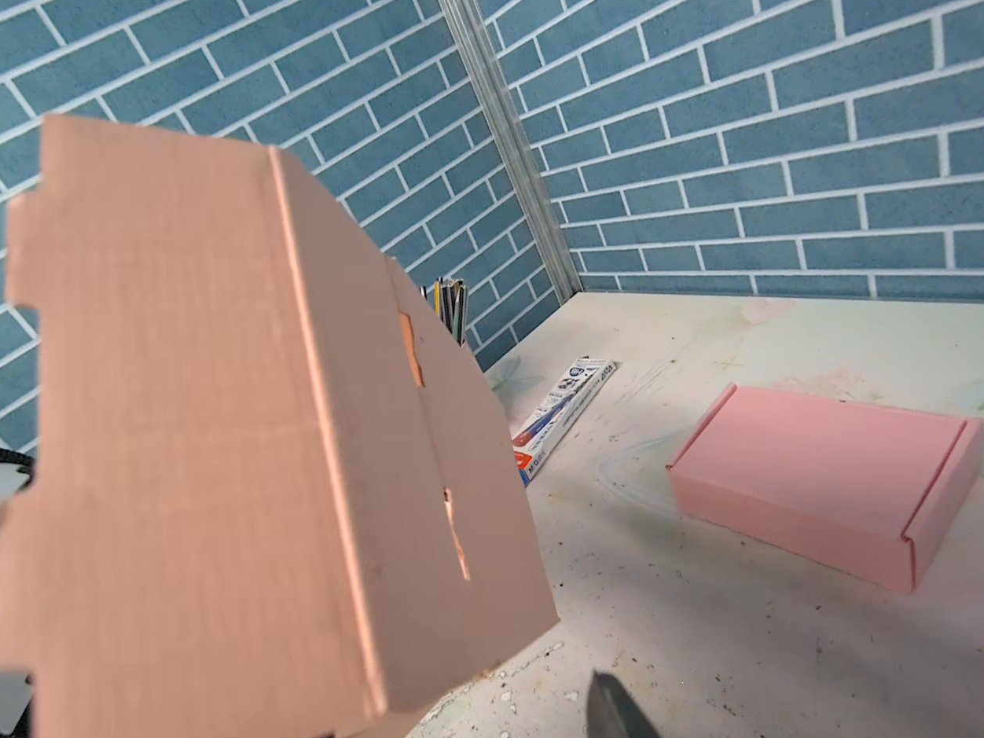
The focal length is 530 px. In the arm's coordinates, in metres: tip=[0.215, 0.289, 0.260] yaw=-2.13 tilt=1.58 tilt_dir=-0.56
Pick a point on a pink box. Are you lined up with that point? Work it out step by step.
Pink box: pixel (844, 481)
Where the gripper would land if it went straight down: below the picture
Offset right in the picture ≈ 0.176 m
Offset up in the picture ≈ 0.213 m
Picture right, in the arm's axes = (cos(yaw), sin(yaw)) = (cos(-2.13), sin(-2.13)) = (-0.531, -0.848)
Picture up, in the arm's axes = (-sin(yaw), cos(yaw)) = (0.848, -0.531)
Move = offset right × picture right + offset up × picture up = 0.176 × (-0.531, -0.848) + 0.213 × (0.848, -0.531) = (0.087, -0.262) m
Target = tip + move = (0.215, 0.289) + (0.087, -0.262) = (0.302, 0.027) m
Length of the move = √(0.087² + (-0.262)²) = 0.276 m
Lined up (within 0.02 m)? 0.276 ≥ 0.02, so no
